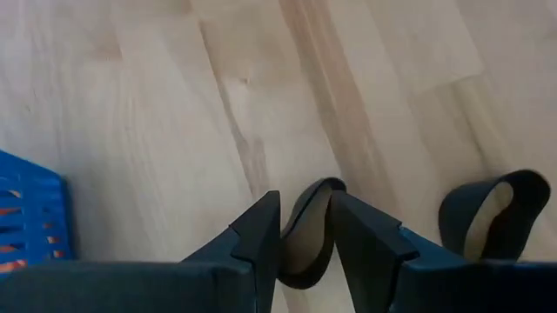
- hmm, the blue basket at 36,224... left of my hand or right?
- left
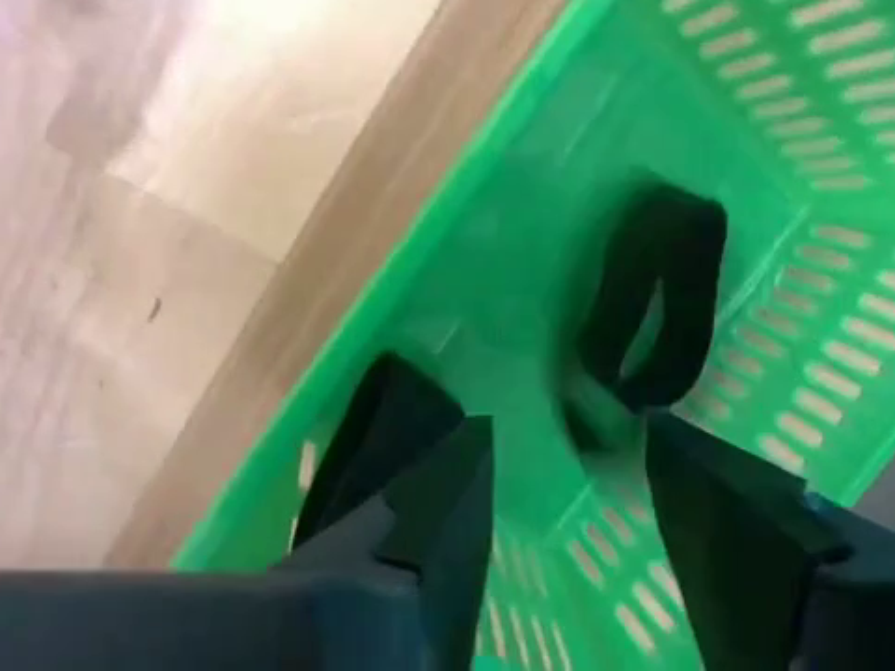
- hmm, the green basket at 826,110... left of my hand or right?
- right
